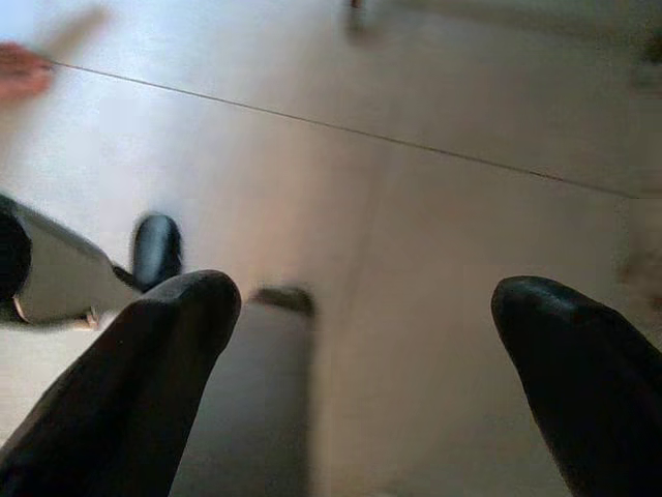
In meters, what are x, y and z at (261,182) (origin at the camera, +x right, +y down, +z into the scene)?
(-0.097, -0.088, 0.589)

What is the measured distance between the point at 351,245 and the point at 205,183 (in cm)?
22.8

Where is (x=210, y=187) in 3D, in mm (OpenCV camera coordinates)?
(-171, -81, 597)

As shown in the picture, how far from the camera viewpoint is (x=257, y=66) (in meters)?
0.59

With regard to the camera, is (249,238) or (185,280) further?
(249,238)

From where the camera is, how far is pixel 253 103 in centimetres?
59.0

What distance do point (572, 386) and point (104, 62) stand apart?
0.72 meters

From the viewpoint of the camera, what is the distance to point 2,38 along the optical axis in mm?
629

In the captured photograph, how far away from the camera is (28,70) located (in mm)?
607

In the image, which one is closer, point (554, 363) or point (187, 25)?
point (554, 363)

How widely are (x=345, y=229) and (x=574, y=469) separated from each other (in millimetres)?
506

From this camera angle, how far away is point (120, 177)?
61.0 centimetres

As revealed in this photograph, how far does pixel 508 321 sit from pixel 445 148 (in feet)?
1.66

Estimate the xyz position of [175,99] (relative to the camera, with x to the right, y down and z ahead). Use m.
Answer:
(-0.224, -0.210, 0.601)

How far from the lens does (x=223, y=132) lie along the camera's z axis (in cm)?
59.4

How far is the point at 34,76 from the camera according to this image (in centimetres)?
60.9

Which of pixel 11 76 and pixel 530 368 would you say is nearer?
pixel 530 368

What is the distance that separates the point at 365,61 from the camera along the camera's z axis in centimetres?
57.3

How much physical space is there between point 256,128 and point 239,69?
0.292 ft

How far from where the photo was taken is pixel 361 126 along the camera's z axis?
57.6 centimetres
